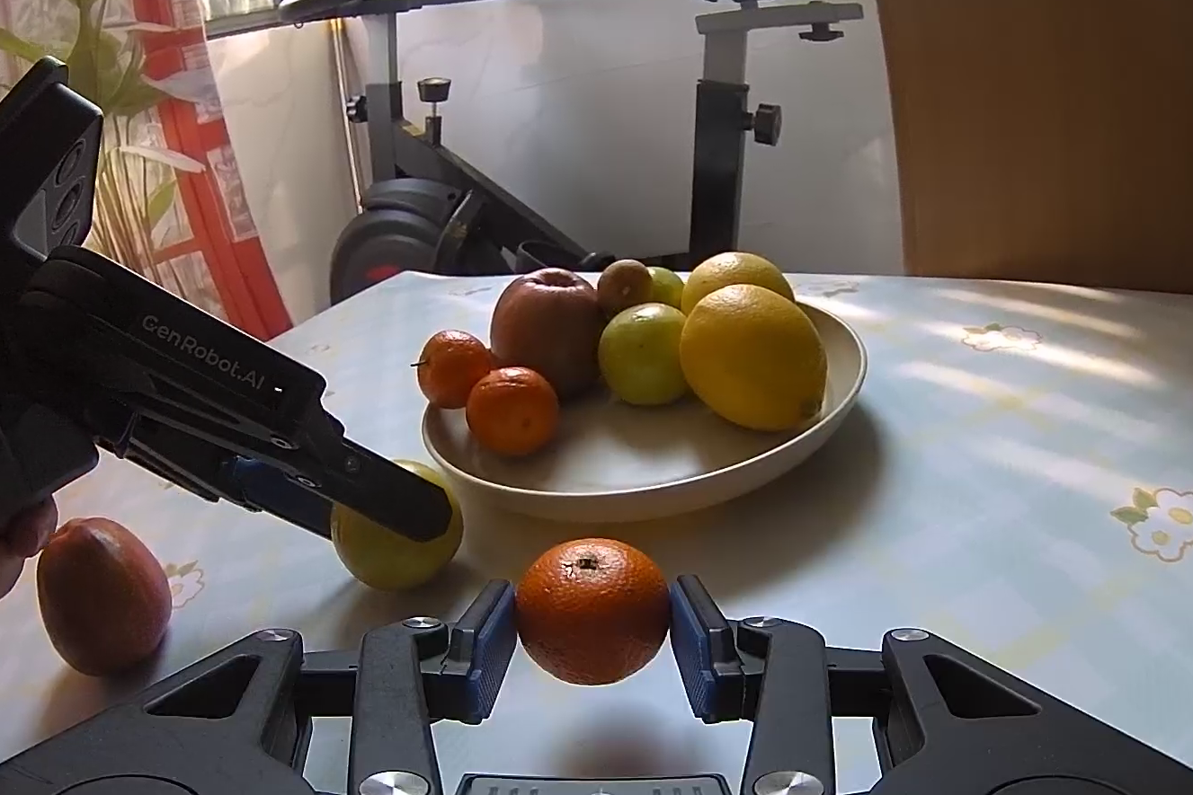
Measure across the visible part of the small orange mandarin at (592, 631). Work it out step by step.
Physical size: about 3.2 cm
Endpoints: (592, 537), (592, 685)
Apparent size = 685 - 537 = 148 px
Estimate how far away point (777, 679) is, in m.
0.081
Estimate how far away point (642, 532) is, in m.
0.236
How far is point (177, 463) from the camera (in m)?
0.204
